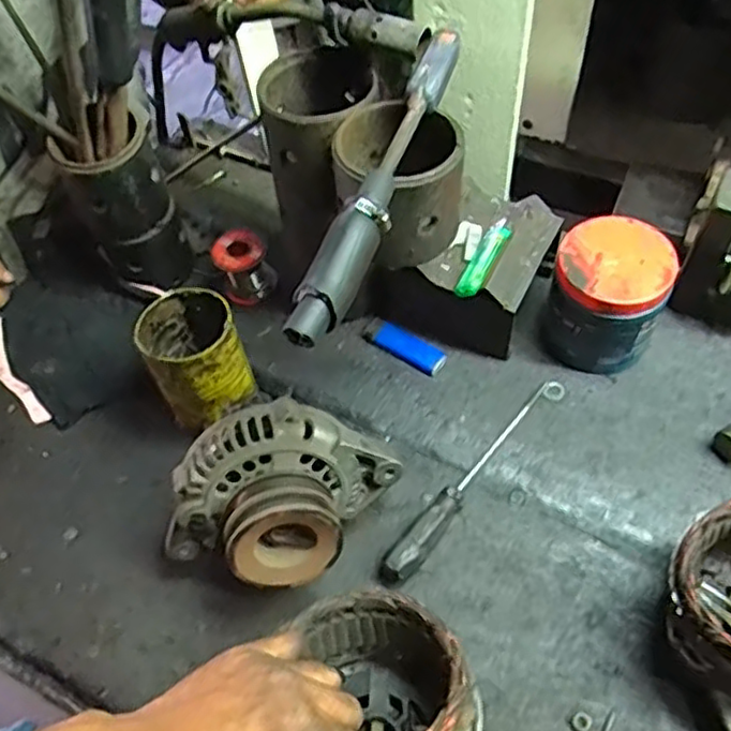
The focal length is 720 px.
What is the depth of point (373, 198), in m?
0.438
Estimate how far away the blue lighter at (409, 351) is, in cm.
66.4
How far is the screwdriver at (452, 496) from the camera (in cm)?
58.4
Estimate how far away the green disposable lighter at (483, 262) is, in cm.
60.7
